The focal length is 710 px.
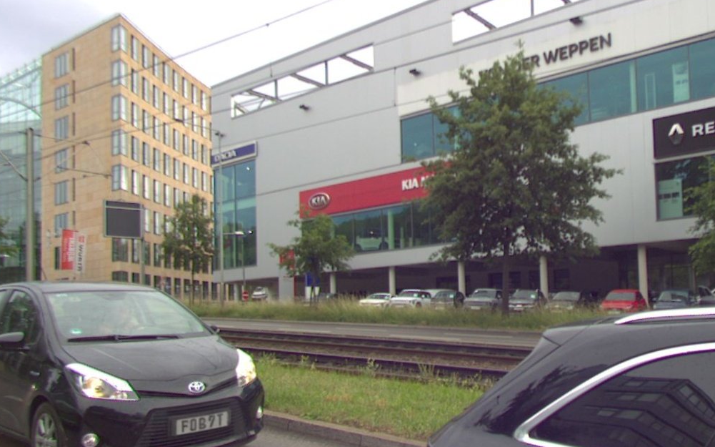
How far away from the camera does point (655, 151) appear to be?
34851 millimetres

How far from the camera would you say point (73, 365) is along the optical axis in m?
5.53

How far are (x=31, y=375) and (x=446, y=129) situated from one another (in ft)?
84.7

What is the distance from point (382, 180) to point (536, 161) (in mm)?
22306

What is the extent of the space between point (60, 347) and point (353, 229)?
149 ft

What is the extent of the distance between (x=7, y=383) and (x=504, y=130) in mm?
22469

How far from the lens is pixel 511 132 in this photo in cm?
2877

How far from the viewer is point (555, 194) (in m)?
29.3

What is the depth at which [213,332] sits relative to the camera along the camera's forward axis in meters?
6.91

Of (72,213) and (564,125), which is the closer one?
(564,125)

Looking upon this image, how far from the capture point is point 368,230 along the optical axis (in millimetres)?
65381

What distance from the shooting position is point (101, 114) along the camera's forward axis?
77.5 m

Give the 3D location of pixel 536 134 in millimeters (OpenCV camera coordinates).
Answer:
(6768, -3289, 26551)

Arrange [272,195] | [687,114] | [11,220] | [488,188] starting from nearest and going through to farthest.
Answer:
1. [488,188]
2. [687,114]
3. [272,195]
4. [11,220]

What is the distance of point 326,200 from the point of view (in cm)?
5293

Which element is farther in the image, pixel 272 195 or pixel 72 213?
pixel 72 213

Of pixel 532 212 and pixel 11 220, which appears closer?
pixel 532 212

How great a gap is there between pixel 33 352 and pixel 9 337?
0.22m

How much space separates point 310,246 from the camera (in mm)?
37192

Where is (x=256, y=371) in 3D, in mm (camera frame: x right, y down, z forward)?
(-870, 1270, 6364)

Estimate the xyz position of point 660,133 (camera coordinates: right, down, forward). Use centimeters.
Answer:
(1533, -448, 3482)

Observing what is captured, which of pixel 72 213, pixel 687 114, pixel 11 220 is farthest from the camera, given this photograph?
pixel 72 213

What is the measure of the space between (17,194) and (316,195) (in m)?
23.0
